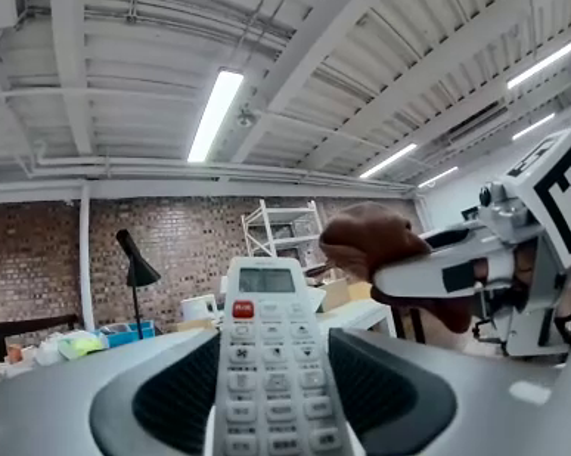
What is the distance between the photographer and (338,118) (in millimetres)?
3130

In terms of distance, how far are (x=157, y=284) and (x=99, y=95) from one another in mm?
2208

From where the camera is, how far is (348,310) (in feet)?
3.471

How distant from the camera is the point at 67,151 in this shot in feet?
6.557

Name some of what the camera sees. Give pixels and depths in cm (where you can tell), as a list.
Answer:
- long ceiling lamp (216, 114): 168.1 cm
- remote (270, 393)

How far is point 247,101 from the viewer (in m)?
2.365

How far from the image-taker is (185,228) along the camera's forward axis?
9.352 feet

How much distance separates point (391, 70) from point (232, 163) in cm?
241.0

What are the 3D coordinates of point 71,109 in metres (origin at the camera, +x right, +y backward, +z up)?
(-1.901, -1.348, 1.059)

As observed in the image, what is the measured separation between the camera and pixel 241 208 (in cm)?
343.0

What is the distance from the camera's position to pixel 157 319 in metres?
2.305

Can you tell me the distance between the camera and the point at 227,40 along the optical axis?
1557 millimetres

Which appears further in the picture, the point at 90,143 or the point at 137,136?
the point at 137,136

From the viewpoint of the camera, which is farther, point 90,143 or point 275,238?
point 275,238

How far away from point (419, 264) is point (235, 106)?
9.079 feet

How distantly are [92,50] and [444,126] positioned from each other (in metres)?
5.072

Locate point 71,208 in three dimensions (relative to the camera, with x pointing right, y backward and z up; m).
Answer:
(-2.633, -2.073, 0.221)

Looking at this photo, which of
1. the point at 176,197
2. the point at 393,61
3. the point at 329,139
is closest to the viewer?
the point at 393,61
